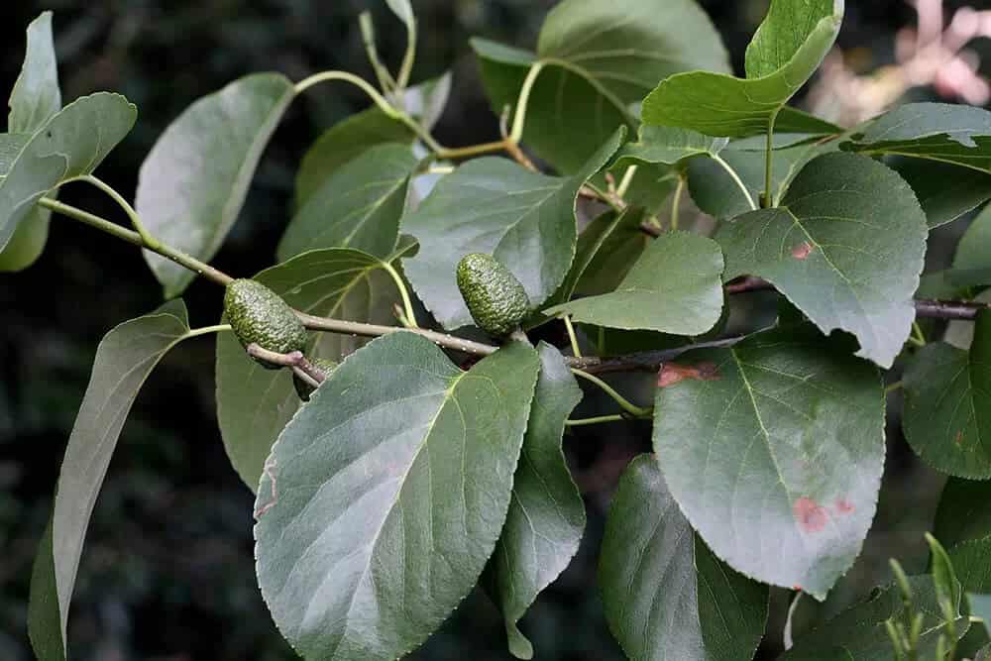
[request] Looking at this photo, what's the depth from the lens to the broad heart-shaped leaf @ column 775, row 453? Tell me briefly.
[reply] Roughly 36.6 cm from the viewpoint.
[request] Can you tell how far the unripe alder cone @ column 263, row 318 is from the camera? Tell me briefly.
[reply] About 38.6 cm from the camera.
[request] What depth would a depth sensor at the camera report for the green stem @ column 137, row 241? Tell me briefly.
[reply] Estimated at 41.4 cm.
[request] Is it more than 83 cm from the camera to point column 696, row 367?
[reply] No.
